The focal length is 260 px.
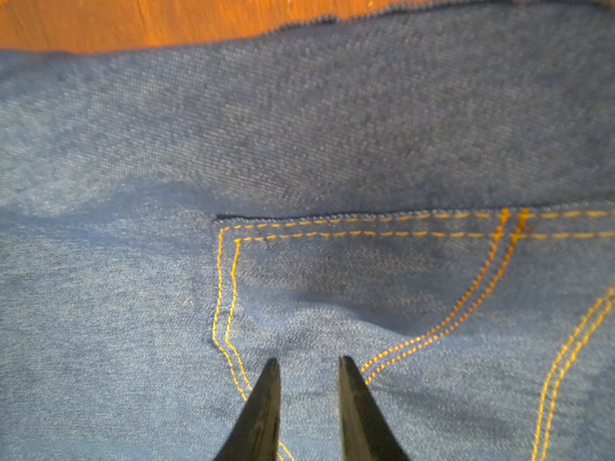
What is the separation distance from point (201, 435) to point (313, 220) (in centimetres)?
13.8

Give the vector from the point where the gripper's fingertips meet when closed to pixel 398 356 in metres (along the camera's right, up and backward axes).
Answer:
(0.039, -0.003, -0.017)

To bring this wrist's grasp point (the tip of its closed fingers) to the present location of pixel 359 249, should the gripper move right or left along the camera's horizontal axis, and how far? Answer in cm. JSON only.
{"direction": "right", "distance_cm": 1.9}

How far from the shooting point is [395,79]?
0.263 ft

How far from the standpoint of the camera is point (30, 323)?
0.458ft

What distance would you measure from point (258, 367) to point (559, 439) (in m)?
0.133

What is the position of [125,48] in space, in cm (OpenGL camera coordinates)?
(-6.4, 6.0, -9.2)

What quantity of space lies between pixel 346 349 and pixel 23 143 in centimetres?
14.7

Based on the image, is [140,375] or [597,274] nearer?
[597,274]

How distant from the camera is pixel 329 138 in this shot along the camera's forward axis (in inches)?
3.46

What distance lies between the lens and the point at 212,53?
0.283ft

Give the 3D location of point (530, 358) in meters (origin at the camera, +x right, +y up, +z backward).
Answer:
(0.089, -0.048, -0.102)

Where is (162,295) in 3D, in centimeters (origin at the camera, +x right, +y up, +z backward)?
(-6.7, -2.8, -12.2)

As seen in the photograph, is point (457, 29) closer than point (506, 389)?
Yes

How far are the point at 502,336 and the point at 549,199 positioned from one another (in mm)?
52

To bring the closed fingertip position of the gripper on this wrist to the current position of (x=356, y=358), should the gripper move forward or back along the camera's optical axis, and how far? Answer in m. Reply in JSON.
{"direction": "forward", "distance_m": 0.021}

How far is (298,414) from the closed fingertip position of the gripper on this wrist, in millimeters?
54

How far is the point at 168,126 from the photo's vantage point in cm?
9.0

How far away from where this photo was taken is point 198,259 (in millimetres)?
111

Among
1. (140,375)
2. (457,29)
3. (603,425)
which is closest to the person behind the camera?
(457,29)

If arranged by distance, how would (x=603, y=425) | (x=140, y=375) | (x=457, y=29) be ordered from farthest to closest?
(x=140, y=375), (x=603, y=425), (x=457, y=29)

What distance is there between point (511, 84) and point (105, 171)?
5.43 inches

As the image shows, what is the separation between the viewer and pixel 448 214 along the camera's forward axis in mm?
93

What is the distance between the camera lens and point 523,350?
101mm

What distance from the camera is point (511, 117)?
0.262ft

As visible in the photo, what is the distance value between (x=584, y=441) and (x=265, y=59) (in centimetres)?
18.5

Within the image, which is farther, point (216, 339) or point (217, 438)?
point (217, 438)
